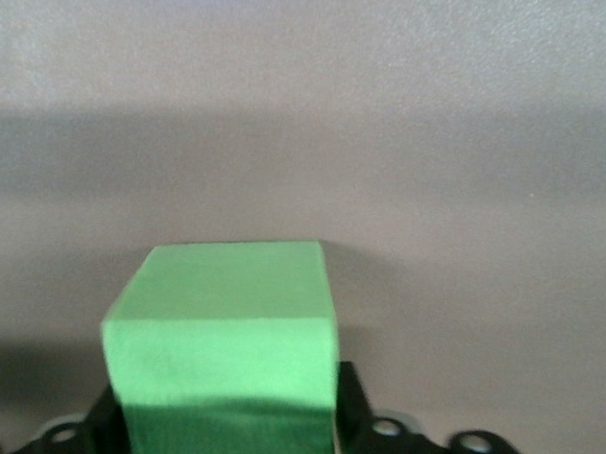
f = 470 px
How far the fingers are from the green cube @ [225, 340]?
5 centimeters.
